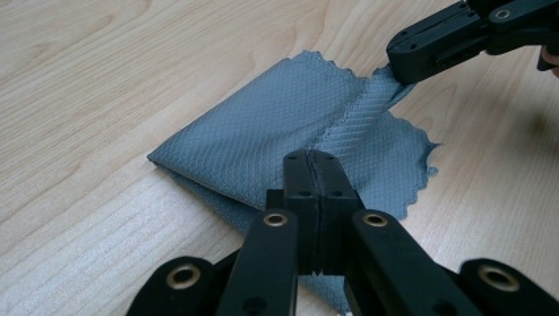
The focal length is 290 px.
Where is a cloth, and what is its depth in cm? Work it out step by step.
Position in the image: (264, 138)
Edges: (153, 151), (419, 129)
Span in pixels = √((419 − 153)² + (151 − 129)²) = 267 px
Real span ≈ 16.8 cm
Depth = focal length × real span / span in pixels = 290 × 16.8 / 267 = 18.2 cm
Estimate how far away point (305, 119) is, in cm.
18.2
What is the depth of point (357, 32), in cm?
24.6
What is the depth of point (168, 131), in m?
0.171
